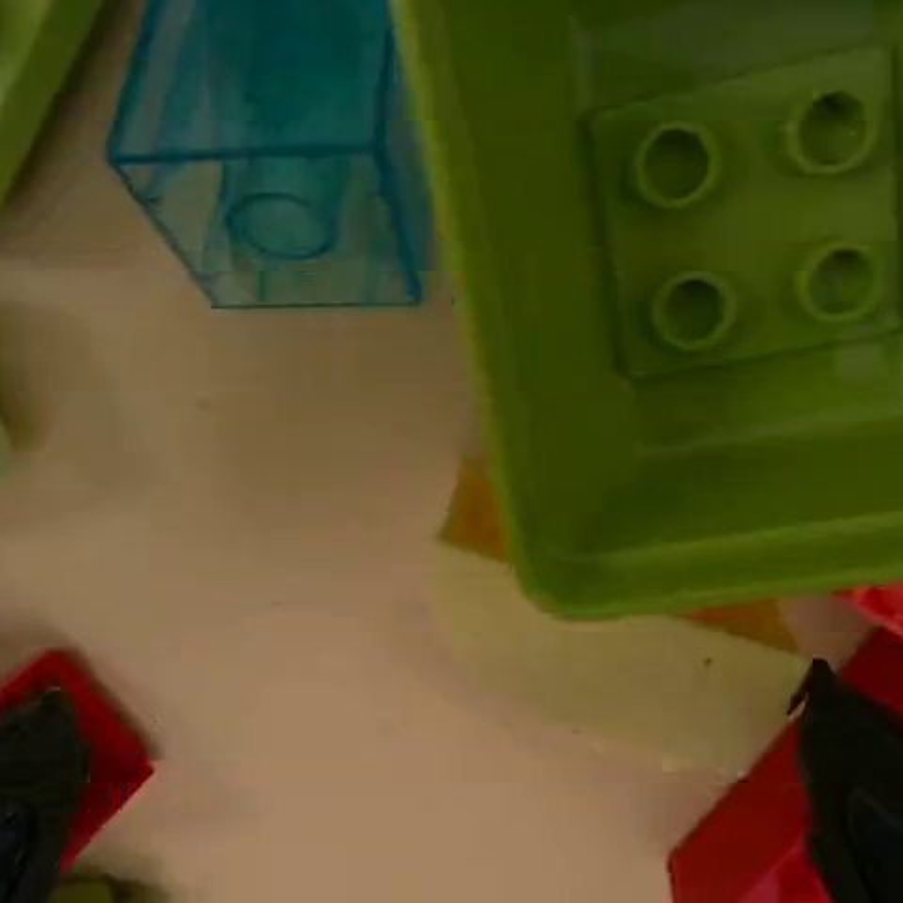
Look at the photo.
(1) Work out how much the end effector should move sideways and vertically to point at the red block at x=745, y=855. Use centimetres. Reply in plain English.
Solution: Move 5.1 cm to the right and 4.1 cm down.
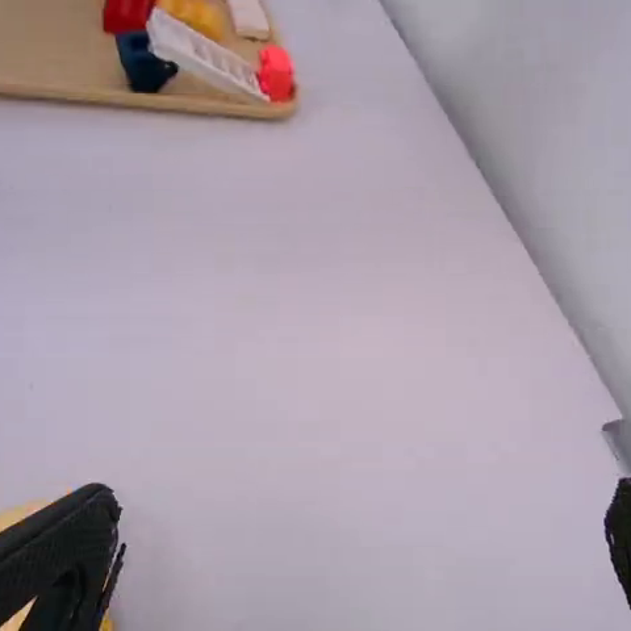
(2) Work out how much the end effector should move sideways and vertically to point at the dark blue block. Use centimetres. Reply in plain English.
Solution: Move 16.6 cm to the left and 7.4 cm up.
